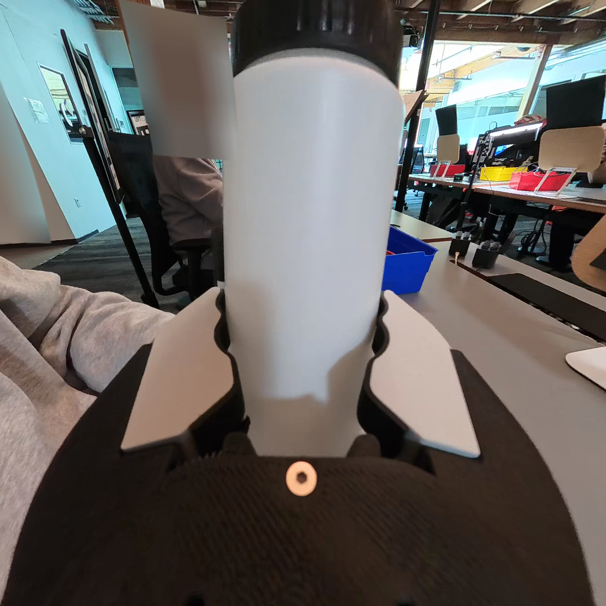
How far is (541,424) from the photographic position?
29.9 centimetres

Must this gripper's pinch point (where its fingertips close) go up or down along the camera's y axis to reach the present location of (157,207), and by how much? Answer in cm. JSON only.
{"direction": "up", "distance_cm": 40.4}

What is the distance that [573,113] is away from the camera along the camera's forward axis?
4.582 ft

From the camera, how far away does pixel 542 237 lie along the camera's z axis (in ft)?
8.205

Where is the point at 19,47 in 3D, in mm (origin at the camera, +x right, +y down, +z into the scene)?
(-3165, -2852, 2834)

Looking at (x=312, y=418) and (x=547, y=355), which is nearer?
(x=312, y=418)

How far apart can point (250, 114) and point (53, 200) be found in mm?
4470

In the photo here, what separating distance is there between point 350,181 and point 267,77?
0.037 meters

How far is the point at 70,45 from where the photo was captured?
507 millimetres

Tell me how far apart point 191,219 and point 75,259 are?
9.299ft

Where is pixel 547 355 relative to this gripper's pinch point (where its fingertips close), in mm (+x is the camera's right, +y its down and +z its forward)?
(381, 88, 250)

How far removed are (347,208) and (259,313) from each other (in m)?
0.048

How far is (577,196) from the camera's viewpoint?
1.575 metres

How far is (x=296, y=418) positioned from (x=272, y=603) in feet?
0.240

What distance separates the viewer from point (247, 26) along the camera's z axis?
77mm

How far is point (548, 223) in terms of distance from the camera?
258.6 centimetres

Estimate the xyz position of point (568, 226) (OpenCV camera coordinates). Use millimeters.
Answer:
(1928, -553, 1846)

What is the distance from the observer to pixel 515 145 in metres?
2.285

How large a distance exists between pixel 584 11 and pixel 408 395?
8865 millimetres

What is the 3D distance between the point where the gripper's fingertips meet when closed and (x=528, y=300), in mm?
620

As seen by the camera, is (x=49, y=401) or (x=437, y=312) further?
(x=437, y=312)

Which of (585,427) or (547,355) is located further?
(547,355)

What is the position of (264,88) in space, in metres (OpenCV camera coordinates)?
(-0.011, -0.062, 0.073)

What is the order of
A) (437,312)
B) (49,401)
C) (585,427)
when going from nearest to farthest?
(49,401) → (585,427) → (437,312)

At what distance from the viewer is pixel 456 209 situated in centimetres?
271.5

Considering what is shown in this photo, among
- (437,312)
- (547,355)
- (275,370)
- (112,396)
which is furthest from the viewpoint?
(437,312)

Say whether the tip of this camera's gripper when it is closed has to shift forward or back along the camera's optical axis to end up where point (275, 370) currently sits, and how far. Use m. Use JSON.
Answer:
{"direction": "back", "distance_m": 0.044}
